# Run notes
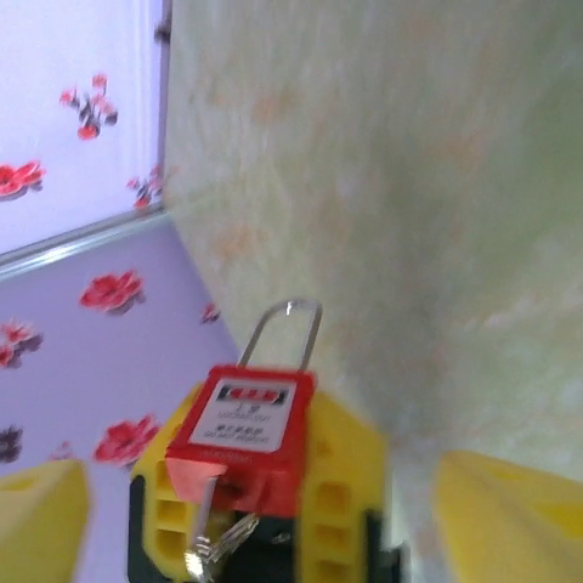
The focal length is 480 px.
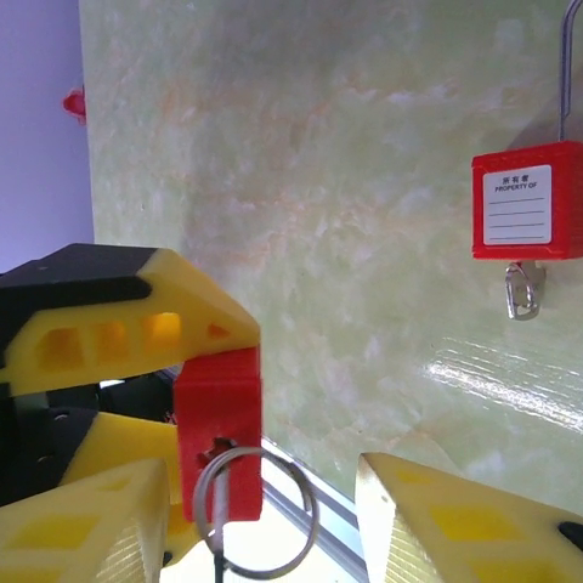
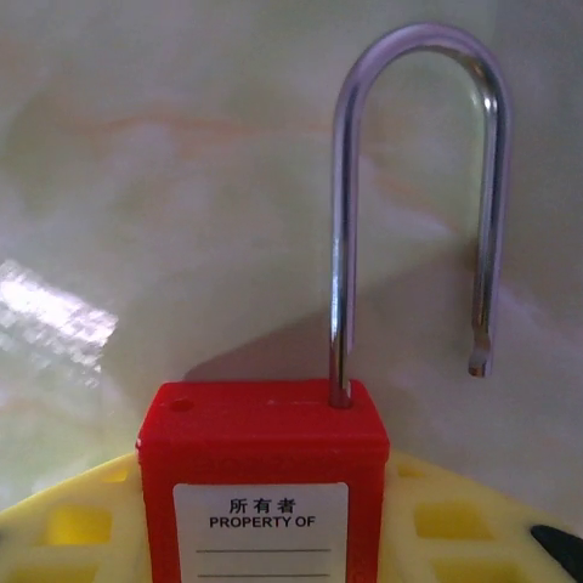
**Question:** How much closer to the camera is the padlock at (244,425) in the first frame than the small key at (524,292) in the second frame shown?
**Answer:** 2.3 inches.

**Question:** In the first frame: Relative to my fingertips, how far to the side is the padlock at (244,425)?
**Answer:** Left by 0.2 inches.

